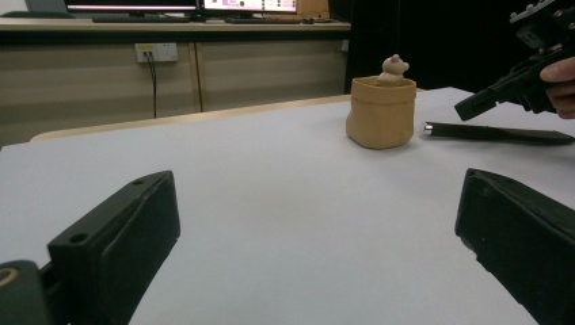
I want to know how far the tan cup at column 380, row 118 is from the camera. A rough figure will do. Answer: 0.34 metres
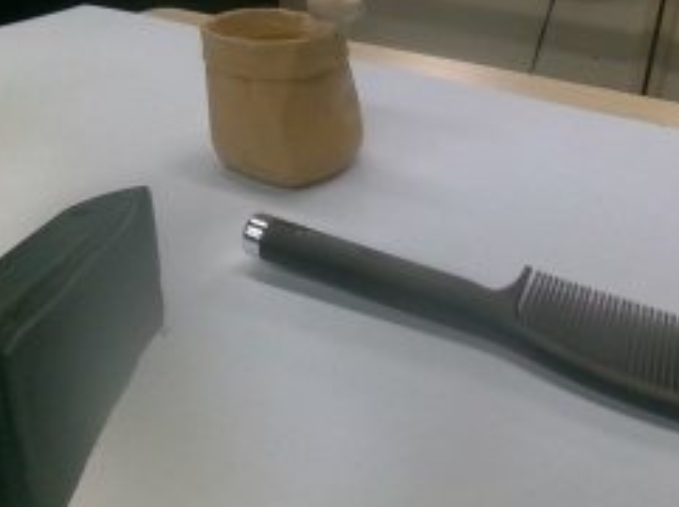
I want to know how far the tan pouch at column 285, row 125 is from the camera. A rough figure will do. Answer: 0.30 metres
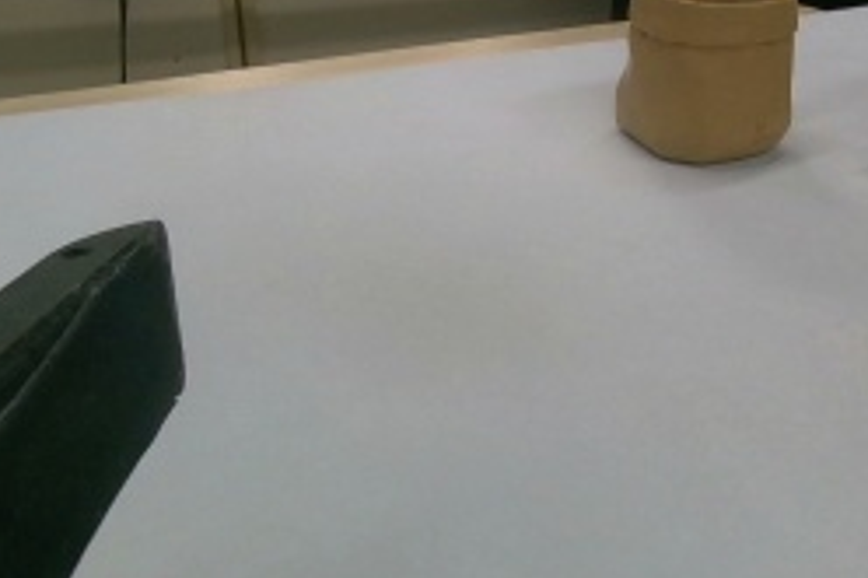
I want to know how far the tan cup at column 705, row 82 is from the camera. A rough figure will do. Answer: 0.34 metres
